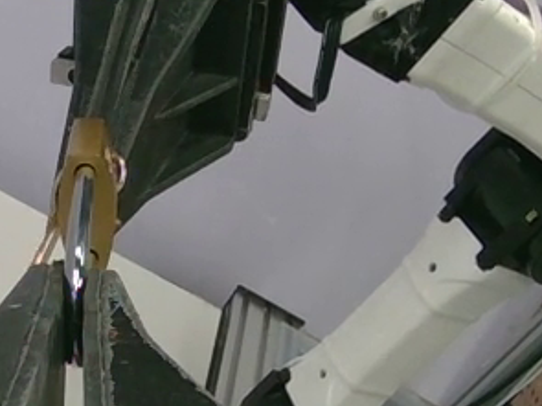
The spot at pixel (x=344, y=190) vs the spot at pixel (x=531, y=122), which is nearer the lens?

spot at pixel (x=531, y=122)

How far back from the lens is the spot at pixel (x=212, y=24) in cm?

25.0

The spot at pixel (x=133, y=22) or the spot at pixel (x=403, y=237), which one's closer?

spot at pixel (x=133, y=22)

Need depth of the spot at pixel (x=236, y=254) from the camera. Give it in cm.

96.8

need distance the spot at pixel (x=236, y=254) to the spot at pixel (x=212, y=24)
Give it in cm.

72.8

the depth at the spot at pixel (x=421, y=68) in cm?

39.6

